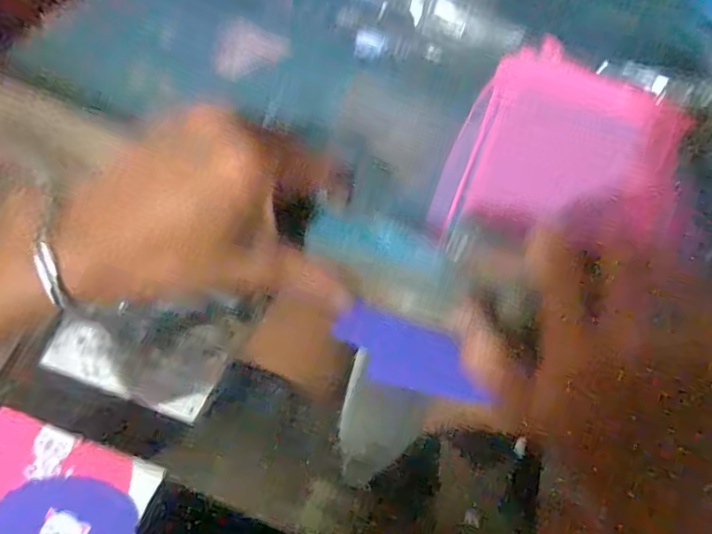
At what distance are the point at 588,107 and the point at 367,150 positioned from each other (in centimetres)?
18.7

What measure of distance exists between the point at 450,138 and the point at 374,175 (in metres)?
0.074

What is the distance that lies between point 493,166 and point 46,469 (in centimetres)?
108.0

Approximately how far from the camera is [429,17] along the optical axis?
44.3 centimetres

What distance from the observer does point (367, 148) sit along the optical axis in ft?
1.204

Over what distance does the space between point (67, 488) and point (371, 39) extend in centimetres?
105.8

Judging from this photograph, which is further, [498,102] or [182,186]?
[498,102]

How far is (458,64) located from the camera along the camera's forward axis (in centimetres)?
42.5

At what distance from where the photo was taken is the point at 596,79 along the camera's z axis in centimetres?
42.3

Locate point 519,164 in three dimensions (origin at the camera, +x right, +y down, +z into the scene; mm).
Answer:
(117, -73, 376)

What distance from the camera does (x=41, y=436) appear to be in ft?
3.642

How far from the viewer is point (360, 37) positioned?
424mm

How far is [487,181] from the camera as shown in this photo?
366 mm

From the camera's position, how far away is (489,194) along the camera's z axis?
0.360 metres

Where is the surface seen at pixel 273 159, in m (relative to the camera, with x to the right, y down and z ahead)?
(-0.034, -0.048, 0.250)

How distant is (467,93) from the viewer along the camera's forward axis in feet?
1.358

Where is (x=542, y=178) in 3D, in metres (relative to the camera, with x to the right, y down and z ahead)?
(0.131, -0.062, 0.369)

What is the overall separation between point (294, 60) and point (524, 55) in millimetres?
183

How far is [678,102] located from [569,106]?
90 mm
